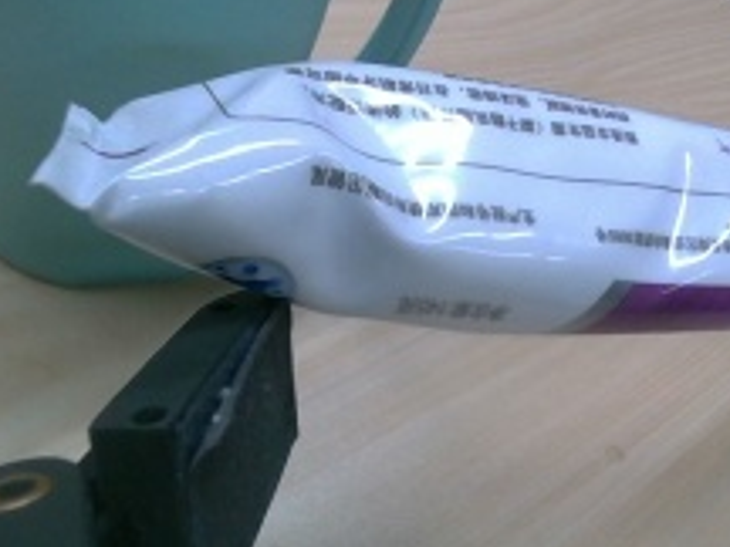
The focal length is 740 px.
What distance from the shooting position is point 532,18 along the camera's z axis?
377 millimetres

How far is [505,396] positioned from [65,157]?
0.508 feet

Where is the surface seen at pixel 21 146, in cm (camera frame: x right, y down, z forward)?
(-6.7, -2.5, 15.4)

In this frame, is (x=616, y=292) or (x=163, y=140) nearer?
(x=163, y=140)

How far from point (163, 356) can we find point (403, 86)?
1.60 inches

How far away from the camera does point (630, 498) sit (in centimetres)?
19.7

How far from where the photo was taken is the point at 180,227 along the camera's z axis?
0.078 m

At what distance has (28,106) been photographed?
0.145m

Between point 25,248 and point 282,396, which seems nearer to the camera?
point 282,396

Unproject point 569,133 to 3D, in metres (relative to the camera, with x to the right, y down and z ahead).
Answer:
(0.026, -0.018, 0.091)

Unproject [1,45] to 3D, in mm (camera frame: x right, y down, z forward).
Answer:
(-62, -39, 135)

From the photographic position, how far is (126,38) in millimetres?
132

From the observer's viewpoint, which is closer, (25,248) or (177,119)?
(177,119)

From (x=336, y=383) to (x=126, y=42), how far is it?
98 mm

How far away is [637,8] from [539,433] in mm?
334

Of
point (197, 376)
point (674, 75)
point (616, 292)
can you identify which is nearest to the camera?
point (197, 376)

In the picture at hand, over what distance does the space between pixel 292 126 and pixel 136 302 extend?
126 millimetres

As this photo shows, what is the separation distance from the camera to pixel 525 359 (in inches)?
8.62

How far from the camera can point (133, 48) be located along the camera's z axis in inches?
5.27

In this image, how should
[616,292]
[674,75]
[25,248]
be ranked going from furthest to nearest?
[674,75]
[25,248]
[616,292]

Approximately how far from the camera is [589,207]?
0.088m

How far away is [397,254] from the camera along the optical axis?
0.082 meters
